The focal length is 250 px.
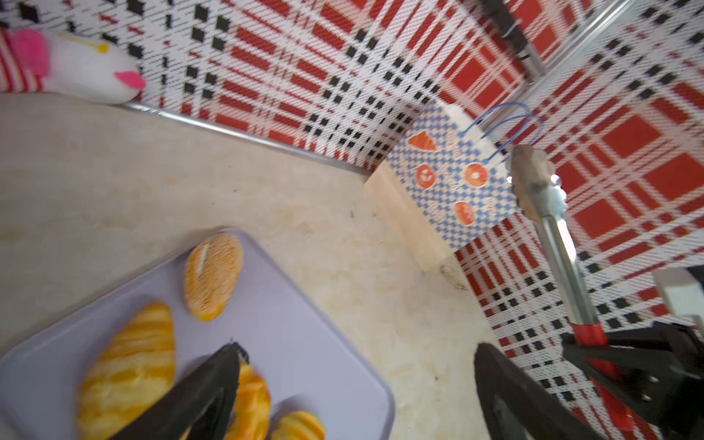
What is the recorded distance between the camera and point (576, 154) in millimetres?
621

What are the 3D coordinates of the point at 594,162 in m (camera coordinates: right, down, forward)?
(0.572, -0.124, 0.596)

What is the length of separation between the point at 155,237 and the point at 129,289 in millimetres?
72

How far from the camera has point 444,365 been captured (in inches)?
20.00

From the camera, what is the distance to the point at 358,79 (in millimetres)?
569

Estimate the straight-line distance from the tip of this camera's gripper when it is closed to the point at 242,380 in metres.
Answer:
0.26

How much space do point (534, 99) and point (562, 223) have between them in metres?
0.62

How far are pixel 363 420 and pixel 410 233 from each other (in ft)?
1.26

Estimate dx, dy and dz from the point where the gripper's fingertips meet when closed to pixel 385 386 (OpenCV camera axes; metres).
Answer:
(0.046, 0.205, 0.305)

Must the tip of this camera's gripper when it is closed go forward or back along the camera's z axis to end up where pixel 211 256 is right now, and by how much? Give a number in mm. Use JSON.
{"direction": "forward", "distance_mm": 219}

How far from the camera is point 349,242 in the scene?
544 mm

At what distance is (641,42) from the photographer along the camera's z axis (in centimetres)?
55.2

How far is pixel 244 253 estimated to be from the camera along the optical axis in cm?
39.2

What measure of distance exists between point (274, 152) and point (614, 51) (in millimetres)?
830

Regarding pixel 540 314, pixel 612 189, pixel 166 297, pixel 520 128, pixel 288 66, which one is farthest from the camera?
pixel 520 128

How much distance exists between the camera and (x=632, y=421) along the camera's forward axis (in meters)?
0.26

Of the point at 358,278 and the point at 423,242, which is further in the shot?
the point at 423,242

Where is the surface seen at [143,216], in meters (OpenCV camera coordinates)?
(-0.297, -0.002, 0.343)

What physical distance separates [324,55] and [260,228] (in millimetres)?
350

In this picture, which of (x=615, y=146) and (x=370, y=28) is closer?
(x=370, y=28)

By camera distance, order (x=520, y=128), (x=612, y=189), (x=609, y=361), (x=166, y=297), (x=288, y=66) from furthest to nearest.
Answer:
(x=520, y=128)
(x=612, y=189)
(x=288, y=66)
(x=166, y=297)
(x=609, y=361)

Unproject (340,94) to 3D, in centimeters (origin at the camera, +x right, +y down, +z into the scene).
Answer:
(-3.9, -27.4, 58.7)

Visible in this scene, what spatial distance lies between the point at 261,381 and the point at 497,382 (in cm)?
30.0

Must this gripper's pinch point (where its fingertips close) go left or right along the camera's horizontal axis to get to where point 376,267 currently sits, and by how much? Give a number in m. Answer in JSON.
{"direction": "right", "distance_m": 0.044}

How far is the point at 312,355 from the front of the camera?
36.7 cm

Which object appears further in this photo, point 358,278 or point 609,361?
point 358,278

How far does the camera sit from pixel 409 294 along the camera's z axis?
563 millimetres
